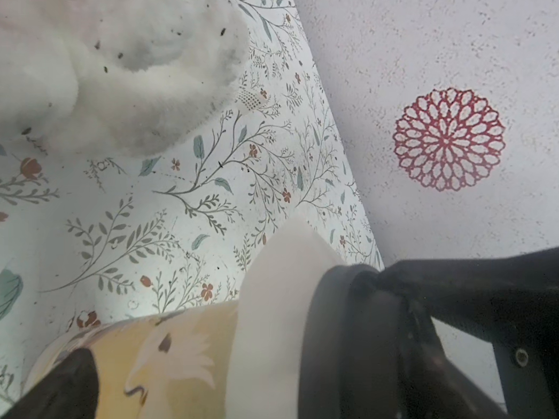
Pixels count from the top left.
In the approach direction, what's the distance between the fingertips and the white plush dog? 3 inches
Should the hand be moved left or right to match up with the white plush dog? left
in my own camera frame should I move up or down so I'm pointing straight at the white plush dog up
